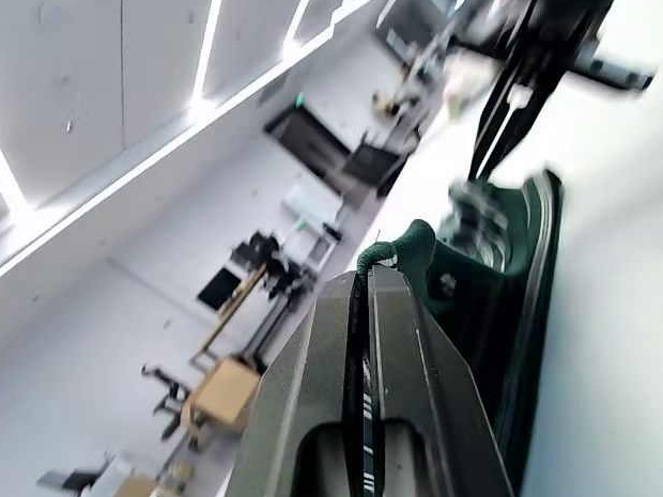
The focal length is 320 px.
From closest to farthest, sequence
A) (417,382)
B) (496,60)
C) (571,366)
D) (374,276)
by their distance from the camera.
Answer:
(417,382)
(374,276)
(571,366)
(496,60)

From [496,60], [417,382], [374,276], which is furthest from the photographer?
[496,60]

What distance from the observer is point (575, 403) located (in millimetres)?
154

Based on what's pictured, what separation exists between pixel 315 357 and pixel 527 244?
0.239m

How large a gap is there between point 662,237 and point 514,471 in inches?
6.04

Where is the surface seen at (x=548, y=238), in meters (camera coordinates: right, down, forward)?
(0.159, -0.007, 0.233)

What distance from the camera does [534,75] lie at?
222 millimetres

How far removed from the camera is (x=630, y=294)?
168 mm

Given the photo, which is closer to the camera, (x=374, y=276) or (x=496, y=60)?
(x=374, y=276)

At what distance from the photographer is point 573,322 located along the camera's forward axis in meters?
0.184

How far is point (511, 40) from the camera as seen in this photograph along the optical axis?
0.220 meters

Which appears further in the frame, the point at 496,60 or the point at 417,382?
the point at 496,60

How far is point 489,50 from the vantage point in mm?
233

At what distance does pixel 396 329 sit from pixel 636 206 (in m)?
0.234

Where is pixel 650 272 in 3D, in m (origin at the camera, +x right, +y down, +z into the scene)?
(0.173, 0.013, 0.167)

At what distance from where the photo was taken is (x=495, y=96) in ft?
0.787

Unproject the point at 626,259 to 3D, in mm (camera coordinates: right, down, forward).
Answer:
(175, 6, 184)

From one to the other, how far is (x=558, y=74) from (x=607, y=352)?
0.591 ft

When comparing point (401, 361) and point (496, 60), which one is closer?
point (401, 361)

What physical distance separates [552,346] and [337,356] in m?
0.183

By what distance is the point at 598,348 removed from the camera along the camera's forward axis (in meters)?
0.163

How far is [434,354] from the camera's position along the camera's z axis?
6.0cm

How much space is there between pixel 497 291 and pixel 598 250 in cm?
6.6
